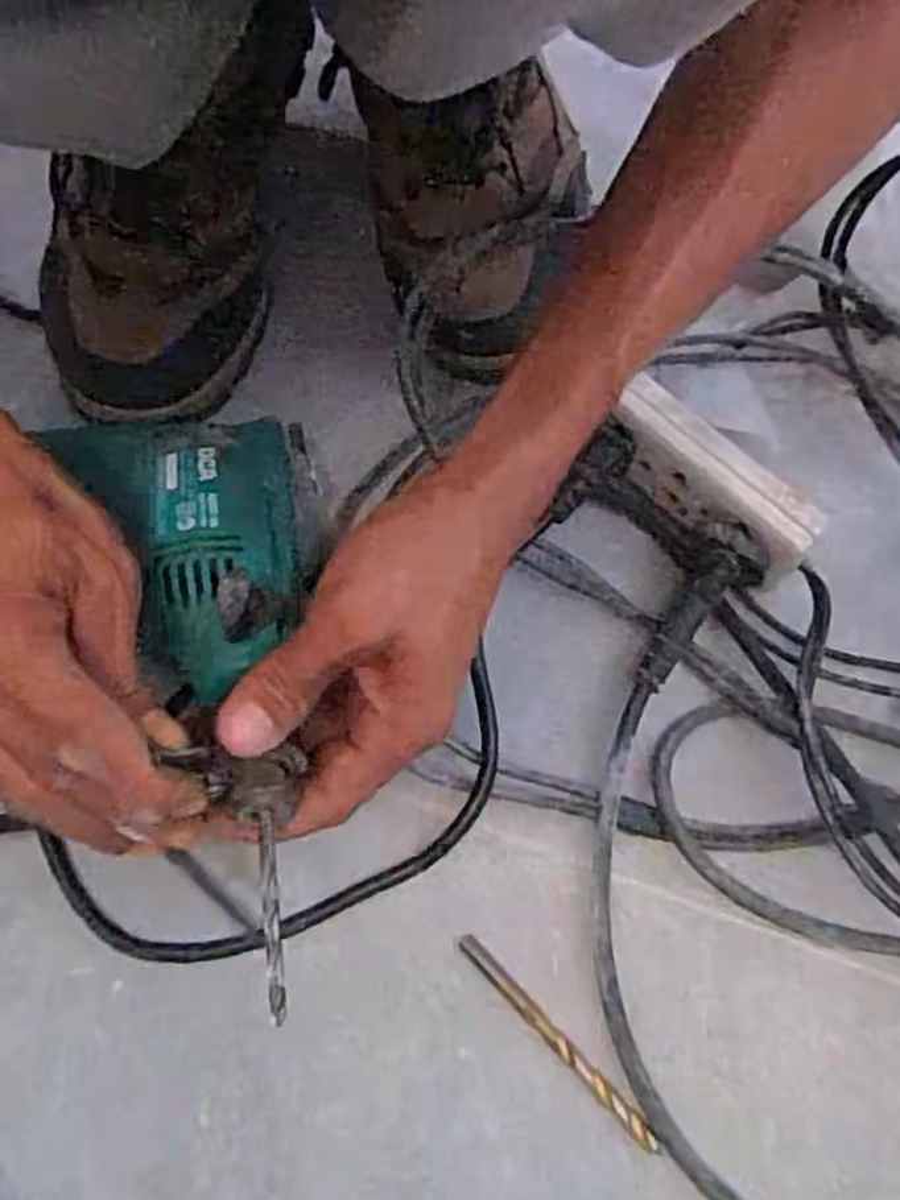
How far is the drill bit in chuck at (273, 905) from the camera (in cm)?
26.6
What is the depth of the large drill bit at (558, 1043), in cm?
32.9
